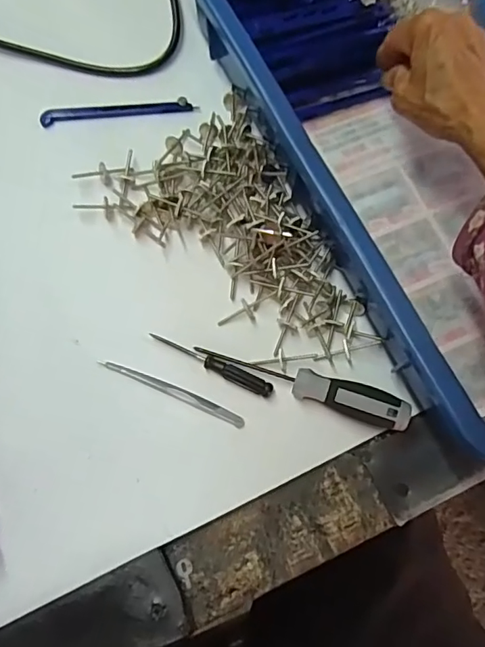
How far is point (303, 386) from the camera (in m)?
0.331
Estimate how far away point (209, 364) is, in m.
0.349
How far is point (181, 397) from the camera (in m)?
0.346
